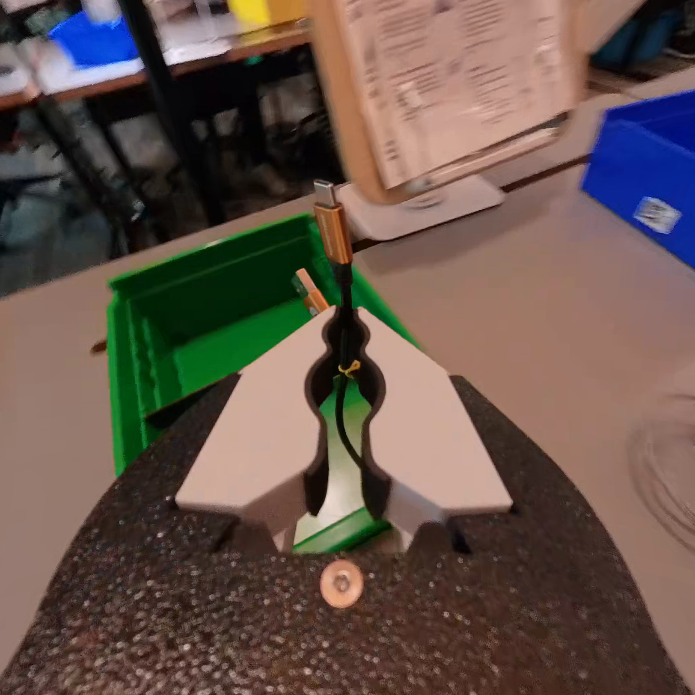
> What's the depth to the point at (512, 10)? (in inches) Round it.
15 in
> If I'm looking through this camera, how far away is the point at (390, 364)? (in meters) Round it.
0.10 m
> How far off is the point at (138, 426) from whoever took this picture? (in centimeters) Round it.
25 cm
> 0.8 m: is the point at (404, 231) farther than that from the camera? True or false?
false
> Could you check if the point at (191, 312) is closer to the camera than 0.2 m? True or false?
false
